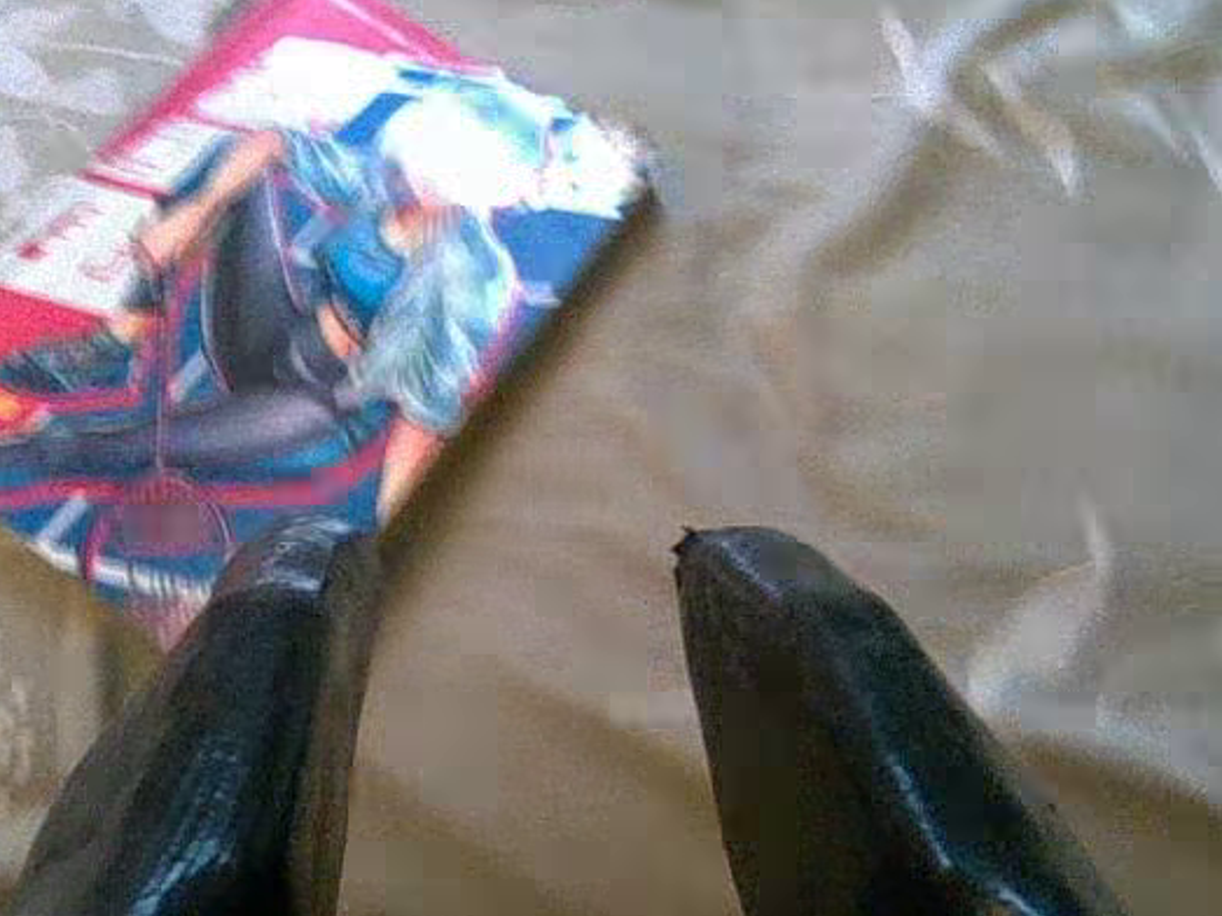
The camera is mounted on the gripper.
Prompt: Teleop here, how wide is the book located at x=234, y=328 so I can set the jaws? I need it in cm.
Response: about 18.2 centimeters

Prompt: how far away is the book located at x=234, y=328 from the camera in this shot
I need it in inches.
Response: about 9.5 inches

